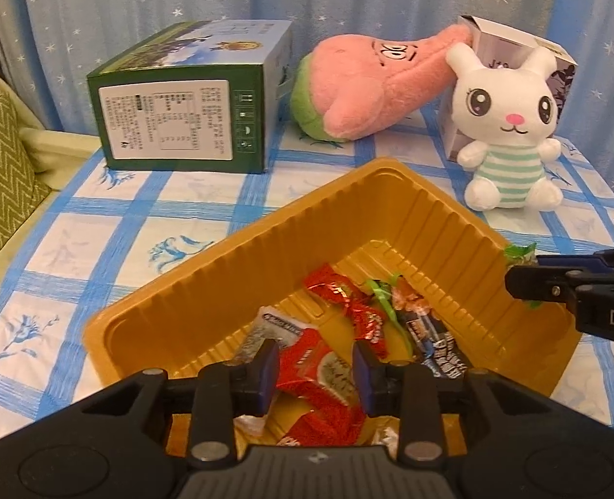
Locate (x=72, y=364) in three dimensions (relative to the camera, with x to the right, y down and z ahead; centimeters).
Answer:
(-18.4, 8.8, 23.0)

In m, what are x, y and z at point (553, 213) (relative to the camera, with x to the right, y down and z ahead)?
(0.310, -0.048, 0.380)

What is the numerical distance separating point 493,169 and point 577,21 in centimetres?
43.6

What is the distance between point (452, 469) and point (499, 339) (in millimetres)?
244

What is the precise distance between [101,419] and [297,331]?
18.1 centimetres

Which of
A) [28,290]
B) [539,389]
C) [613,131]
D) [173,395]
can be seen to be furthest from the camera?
[613,131]

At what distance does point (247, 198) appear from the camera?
36.7 cm

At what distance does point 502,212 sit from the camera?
37.2 cm

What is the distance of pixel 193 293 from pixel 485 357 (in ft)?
0.724

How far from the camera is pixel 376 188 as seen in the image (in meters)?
0.296

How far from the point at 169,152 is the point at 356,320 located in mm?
277

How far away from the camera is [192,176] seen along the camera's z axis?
39.0cm

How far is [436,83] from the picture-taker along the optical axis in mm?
381

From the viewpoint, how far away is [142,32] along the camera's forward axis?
673 millimetres

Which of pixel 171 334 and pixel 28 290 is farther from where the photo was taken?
pixel 28 290

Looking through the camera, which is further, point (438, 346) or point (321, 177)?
point (321, 177)

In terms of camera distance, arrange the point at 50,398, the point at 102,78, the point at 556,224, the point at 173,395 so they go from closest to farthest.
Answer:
the point at 173,395, the point at 50,398, the point at 102,78, the point at 556,224

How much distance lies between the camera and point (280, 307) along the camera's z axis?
275 millimetres

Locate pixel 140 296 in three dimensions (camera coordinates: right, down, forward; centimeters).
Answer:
(-10.1, 2.8, 20.3)

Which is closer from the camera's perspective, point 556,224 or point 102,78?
point 102,78

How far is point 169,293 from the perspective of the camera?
21.0cm

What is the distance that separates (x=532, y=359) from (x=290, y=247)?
0.628ft

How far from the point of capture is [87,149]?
0.793 meters
